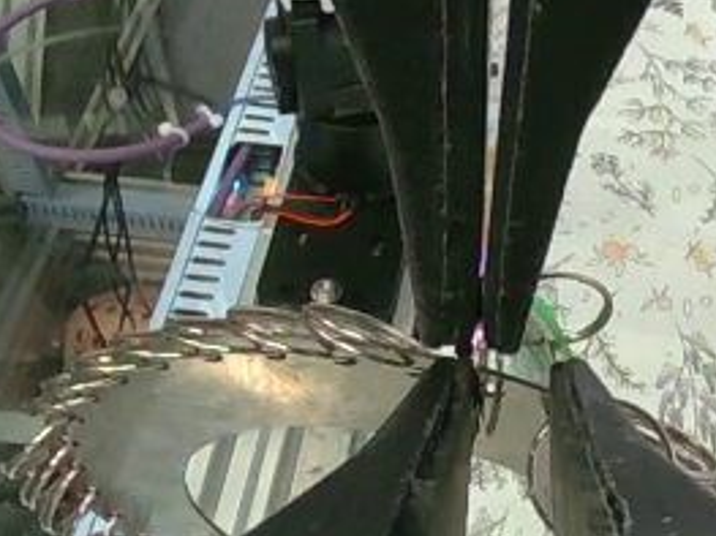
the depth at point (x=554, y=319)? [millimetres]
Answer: 520 mm
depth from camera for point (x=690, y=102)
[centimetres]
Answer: 63.3 cm
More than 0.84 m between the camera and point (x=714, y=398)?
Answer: nope
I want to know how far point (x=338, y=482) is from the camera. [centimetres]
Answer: 10.0 cm
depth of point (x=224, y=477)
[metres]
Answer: 0.495 m
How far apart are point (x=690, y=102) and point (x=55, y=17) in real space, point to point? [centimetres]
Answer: 40.0 cm
